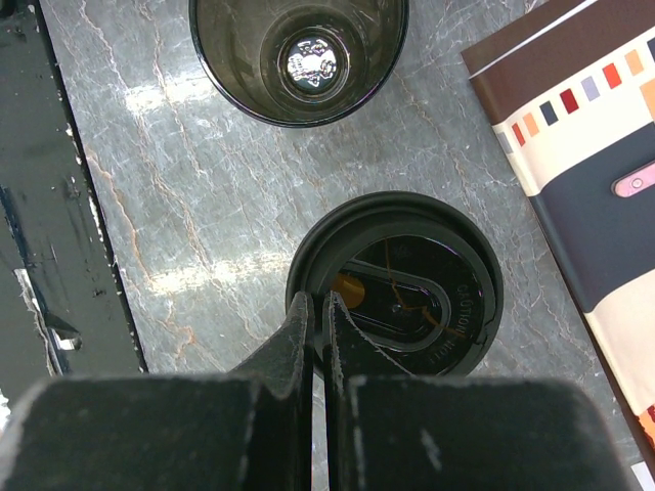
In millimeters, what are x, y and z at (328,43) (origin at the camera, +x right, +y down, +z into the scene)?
(1, -126, 247)

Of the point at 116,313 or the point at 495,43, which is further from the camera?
the point at 116,313

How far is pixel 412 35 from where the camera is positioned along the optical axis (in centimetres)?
24.5

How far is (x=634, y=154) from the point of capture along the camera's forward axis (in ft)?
0.833

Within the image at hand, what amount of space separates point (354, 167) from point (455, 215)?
11.7 cm

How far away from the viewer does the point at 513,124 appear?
24.3cm

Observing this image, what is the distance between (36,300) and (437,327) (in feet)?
0.932

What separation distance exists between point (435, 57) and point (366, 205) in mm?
144

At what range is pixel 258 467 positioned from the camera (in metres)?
0.042

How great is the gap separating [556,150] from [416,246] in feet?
0.529

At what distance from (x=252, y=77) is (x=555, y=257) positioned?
228mm

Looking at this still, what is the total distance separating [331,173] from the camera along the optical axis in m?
0.266

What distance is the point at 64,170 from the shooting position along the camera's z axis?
27.0 cm

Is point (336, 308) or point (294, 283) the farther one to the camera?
point (294, 283)

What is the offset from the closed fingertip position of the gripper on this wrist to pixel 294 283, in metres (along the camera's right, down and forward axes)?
(-0.011, -0.005, 0.016)

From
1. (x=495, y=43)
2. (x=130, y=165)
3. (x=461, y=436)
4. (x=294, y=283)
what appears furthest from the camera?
(x=130, y=165)

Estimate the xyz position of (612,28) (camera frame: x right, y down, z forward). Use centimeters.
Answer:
(17.3, -13.2, 23.9)

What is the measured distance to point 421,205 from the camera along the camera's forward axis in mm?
160

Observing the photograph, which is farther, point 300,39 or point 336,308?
point 300,39

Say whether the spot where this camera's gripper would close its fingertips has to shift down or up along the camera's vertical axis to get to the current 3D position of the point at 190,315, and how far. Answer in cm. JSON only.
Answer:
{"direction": "down", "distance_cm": 3.0}

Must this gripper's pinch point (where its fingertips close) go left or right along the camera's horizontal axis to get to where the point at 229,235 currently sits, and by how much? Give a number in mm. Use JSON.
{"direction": "left", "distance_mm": 65}

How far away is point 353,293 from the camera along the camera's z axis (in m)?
0.164

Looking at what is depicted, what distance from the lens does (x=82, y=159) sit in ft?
0.884

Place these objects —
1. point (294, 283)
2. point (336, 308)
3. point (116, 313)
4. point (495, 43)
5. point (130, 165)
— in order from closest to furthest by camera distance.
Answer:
point (336, 308) → point (294, 283) → point (495, 43) → point (130, 165) → point (116, 313)

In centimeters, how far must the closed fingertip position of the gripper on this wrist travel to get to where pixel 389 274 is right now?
3.1

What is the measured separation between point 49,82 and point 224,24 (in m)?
0.150

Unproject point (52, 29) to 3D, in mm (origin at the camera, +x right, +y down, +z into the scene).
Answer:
(-174, -138, 252)
